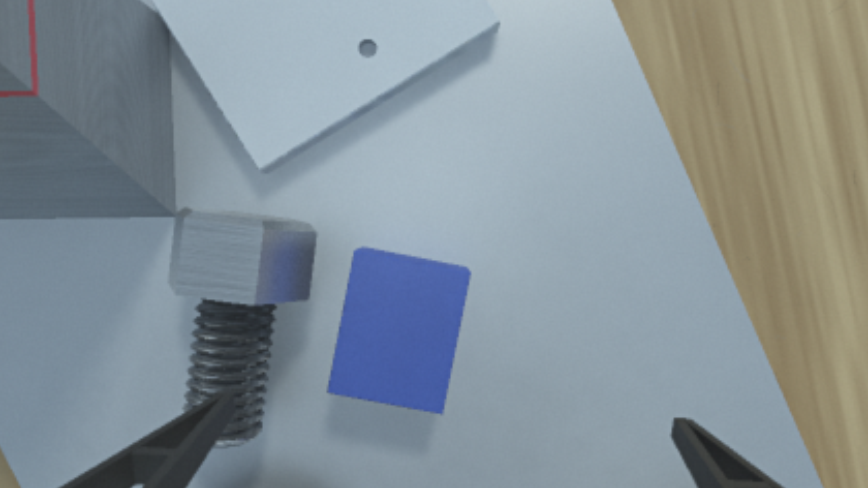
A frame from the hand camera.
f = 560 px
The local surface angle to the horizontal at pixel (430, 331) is 0 deg.
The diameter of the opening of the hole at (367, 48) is 5 mm.
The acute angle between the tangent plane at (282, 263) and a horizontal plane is 60 deg.
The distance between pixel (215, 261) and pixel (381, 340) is 44 mm.
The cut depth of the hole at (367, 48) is 4 mm.
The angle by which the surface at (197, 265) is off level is 0 deg.
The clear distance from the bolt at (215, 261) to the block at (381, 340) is 9 mm.
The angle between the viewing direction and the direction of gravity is 3 deg.
